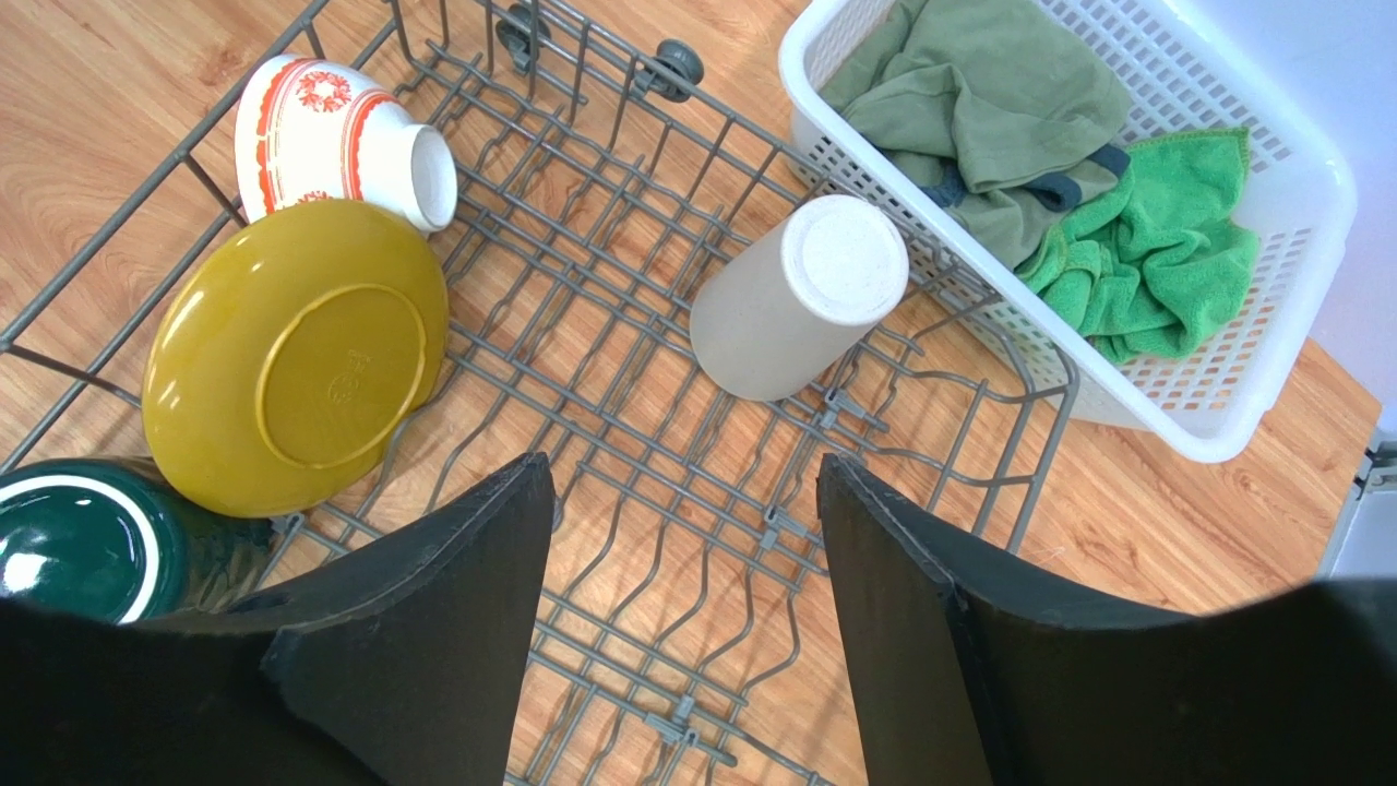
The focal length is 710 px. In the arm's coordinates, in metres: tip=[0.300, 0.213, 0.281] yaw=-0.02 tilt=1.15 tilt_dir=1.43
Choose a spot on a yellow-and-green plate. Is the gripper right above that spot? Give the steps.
Yellow-and-green plate: at (296, 378)
Where the gripper would land: (567, 534)
Gap right in the image ~ -0.122 m
Gap up in the image ~ 0.057 m
Image right, in the arm's axes = (cos(yaw), sin(yaw)) = (cos(-0.02), sin(-0.02)) = (1.000, -0.020)
Image up, in the arm's axes = (-sin(yaw), cos(yaw)) = (0.020, 1.000)
Move = gap right * image right + gap up * image up = -0.122 * (1.000, -0.020) + 0.057 * (0.020, 1.000) = (-0.121, 0.059) m
New position = tip + move = (0.300, 0.213) + (-0.121, 0.059) = (0.179, 0.272) m
Length of the move = sqrt((-0.121)**2 + 0.059**2) = 0.135 m
Lined up (within 0.02 m)? 0.135 >= 0.02, so no
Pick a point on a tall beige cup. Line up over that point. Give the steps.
Tall beige cup: at (797, 296)
Where the gripper would land: (567, 534)
Gap right in the image ~ 0.079 m
Gap up in the image ~ 0.093 m
Image right, in the arm's axes = (cos(yaw), sin(yaw)) = (cos(-0.02), sin(-0.02)) = (1.000, -0.020)
Image up, in the arm's axes = (-sin(yaw), cos(yaw)) = (0.020, 1.000)
Move = gap right * image right + gap up * image up = 0.079 * (1.000, -0.020) + 0.093 * (0.020, 1.000) = (0.081, 0.091) m
New position = tip + move = (0.300, 0.213) + (0.081, 0.091) = (0.381, 0.304) m
Length of the move = sqrt(0.081**2 + 0.091**2) = 0.122 m
Already lined up (within 0.02 m)? 0.122 >= 0.02, so no
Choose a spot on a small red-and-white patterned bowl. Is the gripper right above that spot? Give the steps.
Small red-and-white patterned bowl: at (329, 139)
Where the gripper would land: (567, 534)
Gap right in the image ~ -0.118 m
Gap up in the image ~ 0.158 m
Image right, in the arm's axes = (cos(yaw), sin(yaw)) = (cos(-0.02), sin(-0.02)) = (1.000, -0.020)
Image up, in the arm's axes = (-sin(yaw), cos(yaw)) = (0.020, 1.000)
Move = gap right * image right + gap up * image up = -0.118 * (1.000, -0.020) + 0.158 * (0.020, 1.000) = (-0.115, 0.160) m
New position = tip + move = (0.300, 0.213) + (-0.115, 0.160) = (0.185, 0.373) m
Length of the move = sqrt((-0.115)**2 + 0.160**2) = 0.197 m
Lined up (within 0.02 m)? 0.197 >= 0.02, so no
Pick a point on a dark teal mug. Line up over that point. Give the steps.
Dark teal mug: at (73, 548)
Where the gripper would land: (567, 534)
Gap right in the image ~ -0.191 m
Gap up in the image ~ -0.012 m
Image right, in the arm's axes = (cos(yaw), sin(yaw)) = (cos(-0.02), sin(-0.02)) = (1.000, -0.020)
Image up, in the arm's axes = (-sin(yaw), cos(yaw)) = (0.020, 1.000)
Move = gap right * image right + gap up * image up = -0.191 * (1.000, -0.020) + (-0.012) * (0.020, 1.000) = (-0.191, -0.008) m
New position = tip + move = (0.300, 0.213) + (-0.191, -0.008) = (0.109, 0.205) m
Length of the move = sqrt((-0.191)**2 + (-0.008)**2) = 0.191 m
Already lined up (within 0.02 m)? 0.191 >= 0.02, so no
